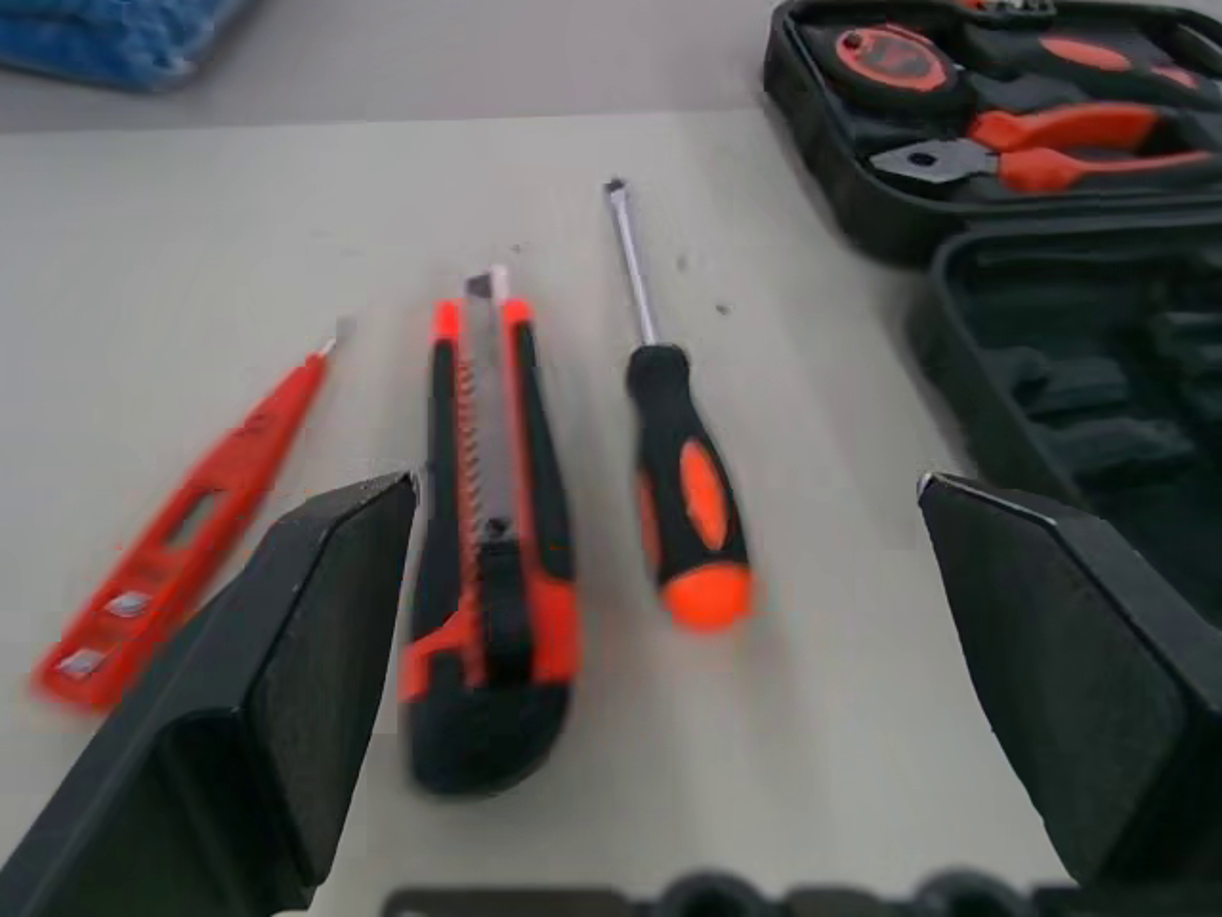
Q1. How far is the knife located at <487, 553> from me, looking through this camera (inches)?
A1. About 7.1 in.

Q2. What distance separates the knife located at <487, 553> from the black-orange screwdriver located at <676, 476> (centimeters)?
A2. About 5.5 cm.

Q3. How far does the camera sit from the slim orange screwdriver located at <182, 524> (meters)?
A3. About 0.187 m.

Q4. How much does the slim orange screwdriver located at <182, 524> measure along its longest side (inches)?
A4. About 4.2 in.

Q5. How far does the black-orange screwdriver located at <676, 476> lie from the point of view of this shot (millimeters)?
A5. About 203 mm.

